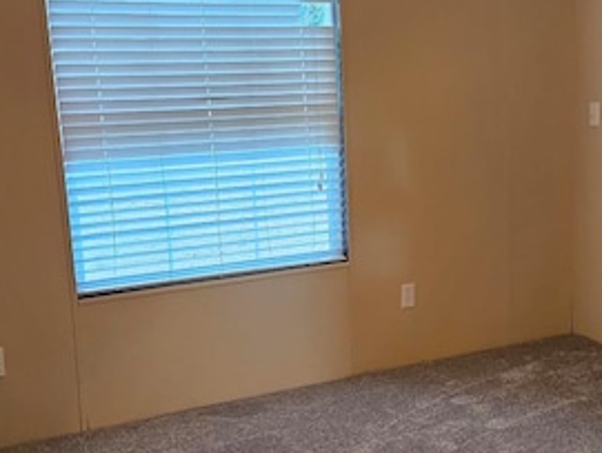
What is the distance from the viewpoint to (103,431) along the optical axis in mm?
3719

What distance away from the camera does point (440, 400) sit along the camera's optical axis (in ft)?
12.4

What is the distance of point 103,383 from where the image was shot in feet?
12.3

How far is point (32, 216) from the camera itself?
3.56 m

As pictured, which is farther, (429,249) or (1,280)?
(429,249)

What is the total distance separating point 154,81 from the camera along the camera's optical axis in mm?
3641

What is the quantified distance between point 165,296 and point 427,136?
1425 mm

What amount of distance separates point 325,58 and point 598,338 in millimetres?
2074

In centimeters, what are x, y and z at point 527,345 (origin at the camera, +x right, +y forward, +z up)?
(120, 445, -63)

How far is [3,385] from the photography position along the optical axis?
3.62 meters

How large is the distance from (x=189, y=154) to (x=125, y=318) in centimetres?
74

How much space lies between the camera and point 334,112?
394cm

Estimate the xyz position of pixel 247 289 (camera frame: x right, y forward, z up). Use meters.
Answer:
(-0.23, 3.90, -0.28)

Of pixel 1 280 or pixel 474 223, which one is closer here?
pixel 1 280

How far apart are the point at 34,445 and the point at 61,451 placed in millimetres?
147

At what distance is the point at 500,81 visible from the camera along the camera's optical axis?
166 inches

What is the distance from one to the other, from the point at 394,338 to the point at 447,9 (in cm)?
161

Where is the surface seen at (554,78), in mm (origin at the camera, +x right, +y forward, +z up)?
(1311, 4333, 766)

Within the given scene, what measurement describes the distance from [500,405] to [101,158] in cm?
198

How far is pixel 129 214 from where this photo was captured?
3.70 metres
